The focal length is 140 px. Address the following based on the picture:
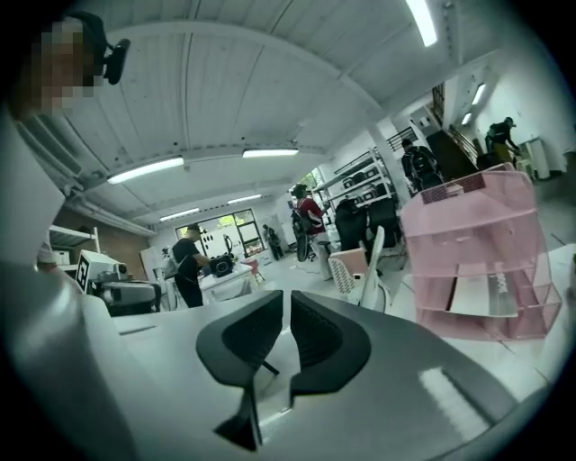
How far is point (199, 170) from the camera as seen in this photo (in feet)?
8.328

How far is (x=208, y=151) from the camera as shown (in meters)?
2.021

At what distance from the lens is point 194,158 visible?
1.882m

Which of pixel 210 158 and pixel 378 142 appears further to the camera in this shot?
pixel 378 142

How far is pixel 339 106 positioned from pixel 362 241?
99.12 inches

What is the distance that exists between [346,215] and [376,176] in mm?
1616

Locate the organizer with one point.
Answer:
(476,251)

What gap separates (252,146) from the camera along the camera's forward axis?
8.199 feet

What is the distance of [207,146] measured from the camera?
198.1 cm

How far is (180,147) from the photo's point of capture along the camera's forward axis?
169.0 cm

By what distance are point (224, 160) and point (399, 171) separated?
12.288ft

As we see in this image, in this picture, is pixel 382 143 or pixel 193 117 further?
pixel 382 143

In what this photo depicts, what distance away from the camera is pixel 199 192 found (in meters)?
3.394

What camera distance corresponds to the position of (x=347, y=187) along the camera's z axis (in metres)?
3.002

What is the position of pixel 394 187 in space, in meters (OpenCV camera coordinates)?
(2.265, -0.807, 2.421)

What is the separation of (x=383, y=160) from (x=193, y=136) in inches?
142.75

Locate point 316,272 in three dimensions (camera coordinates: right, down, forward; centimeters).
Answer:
(57.6, 98.2, 272.1)

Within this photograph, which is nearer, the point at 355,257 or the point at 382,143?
the point at 355,257
